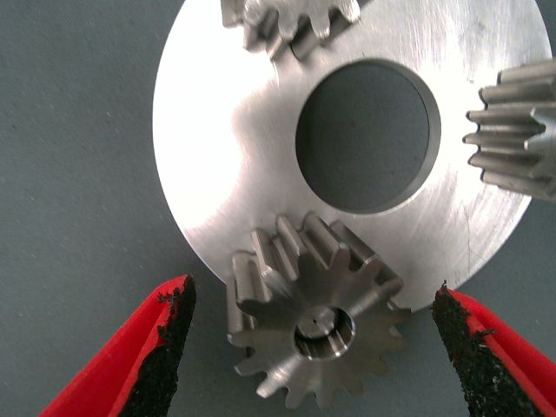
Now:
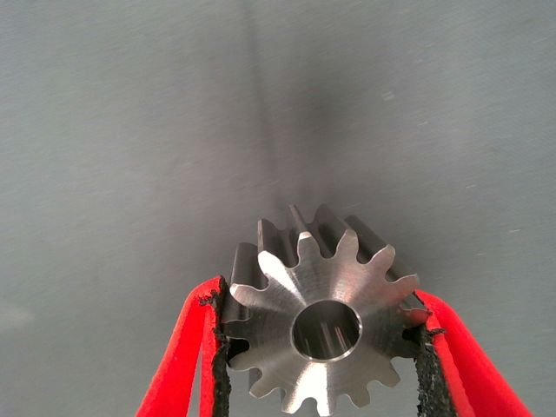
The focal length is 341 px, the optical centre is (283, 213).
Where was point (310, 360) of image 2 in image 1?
moved
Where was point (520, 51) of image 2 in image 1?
[17, 284]
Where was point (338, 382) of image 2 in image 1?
moved
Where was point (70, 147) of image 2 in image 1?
out of view
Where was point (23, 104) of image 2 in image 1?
out of view
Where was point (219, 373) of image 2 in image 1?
on the gripper
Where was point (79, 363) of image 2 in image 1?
out of view
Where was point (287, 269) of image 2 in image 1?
moved
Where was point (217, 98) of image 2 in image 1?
out of view
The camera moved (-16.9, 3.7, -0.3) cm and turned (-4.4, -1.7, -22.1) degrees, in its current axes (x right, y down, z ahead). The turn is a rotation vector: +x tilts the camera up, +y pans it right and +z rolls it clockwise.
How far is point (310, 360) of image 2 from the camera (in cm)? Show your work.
In image 1: it moved, so can't triangulate
Estimated depth: about 8.0 cm
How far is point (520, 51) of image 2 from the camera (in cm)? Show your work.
In image 1: (17, 284)
Lens distortion: small
Without the rotation = (17, 284) rotated by (4.4, 1.7, 22.1) degrees = (31, 156)
Disparity in x = 31 - 520 = -489 px
Pixels from centre = 31 - 283 = -252 px
Depth = (focal length * move right - pixels from centre * move ahead) / disparity = (341 * (-16.9) - (-252) * (-0.3)) / (-489) = (-5762.9 - 75.6) / (-489) = -5838.5 / (-489) = 11.9 cm
